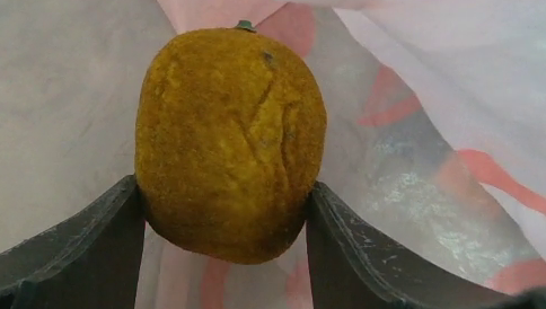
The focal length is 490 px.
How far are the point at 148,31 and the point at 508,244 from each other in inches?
6.64

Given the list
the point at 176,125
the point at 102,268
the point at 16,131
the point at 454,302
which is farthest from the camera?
the point at 16,131

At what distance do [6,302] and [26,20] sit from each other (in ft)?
0.491

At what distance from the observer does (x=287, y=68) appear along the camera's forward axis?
0.130 meters

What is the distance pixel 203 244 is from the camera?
131 millimetres

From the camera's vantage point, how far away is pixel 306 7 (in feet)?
0.647

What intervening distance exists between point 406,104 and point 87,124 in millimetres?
127

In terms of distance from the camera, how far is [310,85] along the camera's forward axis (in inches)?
5.30

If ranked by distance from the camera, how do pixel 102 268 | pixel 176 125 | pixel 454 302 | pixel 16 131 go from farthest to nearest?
pixel 16 131, pixel 176 125, pixel 102 268, pixel 454 302

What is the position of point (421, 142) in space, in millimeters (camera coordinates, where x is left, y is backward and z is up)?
(-60, -201, 5)

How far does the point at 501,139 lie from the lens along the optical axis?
0.664ft

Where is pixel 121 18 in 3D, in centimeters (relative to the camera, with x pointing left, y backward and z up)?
(5.9, -18.4, 5.3)

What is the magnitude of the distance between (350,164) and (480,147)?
5.4 cm

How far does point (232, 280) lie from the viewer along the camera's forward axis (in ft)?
0.609

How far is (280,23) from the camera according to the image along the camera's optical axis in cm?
19.5

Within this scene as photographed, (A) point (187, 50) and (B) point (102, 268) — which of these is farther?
(A) point (187, 50)

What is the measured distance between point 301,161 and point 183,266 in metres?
0.077

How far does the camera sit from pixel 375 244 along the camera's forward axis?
3.77 inches

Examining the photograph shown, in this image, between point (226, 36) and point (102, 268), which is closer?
point (102, 268)

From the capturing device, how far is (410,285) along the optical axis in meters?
0.074

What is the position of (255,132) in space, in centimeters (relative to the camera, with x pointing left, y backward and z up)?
(0.5, -12.4, 0.6)

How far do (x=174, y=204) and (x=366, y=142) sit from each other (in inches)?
3.78

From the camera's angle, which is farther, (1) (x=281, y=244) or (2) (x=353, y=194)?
(2) (x=353, y=194)
